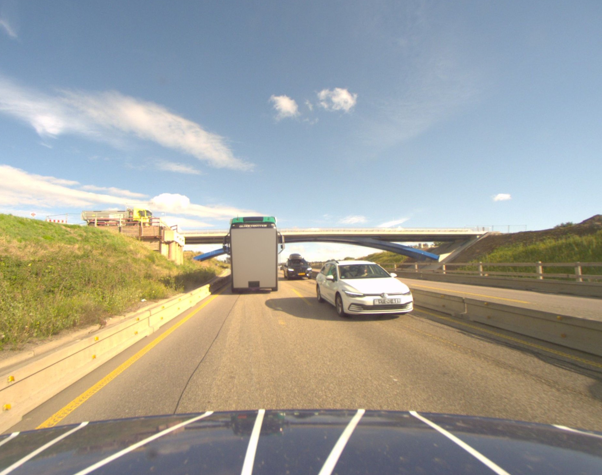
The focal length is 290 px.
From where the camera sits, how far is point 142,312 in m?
8.92

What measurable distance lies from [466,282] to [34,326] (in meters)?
19.5

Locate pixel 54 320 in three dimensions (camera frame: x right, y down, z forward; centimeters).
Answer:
(-563, 187, 588)

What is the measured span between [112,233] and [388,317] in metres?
31.6

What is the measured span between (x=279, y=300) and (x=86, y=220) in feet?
118

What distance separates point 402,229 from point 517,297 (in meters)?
61.4

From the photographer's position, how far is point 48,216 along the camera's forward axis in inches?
1317

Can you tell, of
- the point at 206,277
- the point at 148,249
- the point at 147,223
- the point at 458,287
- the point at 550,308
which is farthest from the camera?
the point at 147,223

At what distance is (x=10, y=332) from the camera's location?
4664 mm

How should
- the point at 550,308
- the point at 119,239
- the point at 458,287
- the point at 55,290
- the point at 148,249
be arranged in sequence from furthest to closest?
the point at 148,249 → the point at 119,239 → the point at 458,287 → the point at 550,308 → the point at 55,290

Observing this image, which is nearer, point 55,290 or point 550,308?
point 55,290

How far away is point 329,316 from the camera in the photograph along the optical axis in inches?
341

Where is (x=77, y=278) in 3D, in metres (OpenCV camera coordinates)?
(-9.73, 1.74, 11.47)

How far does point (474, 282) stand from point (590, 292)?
5.65 meters

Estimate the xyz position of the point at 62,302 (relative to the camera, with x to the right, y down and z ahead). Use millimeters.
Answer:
(-6394, 1707, 6965)

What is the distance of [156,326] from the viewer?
657 centimetres

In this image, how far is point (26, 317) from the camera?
482 cm

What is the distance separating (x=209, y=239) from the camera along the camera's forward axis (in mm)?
64190

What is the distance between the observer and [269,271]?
46.1ft

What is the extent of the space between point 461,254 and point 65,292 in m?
75.2

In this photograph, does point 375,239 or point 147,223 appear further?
point 375,239

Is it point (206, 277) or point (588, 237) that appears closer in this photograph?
point (206, 277)

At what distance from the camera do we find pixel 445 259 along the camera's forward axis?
240 feet
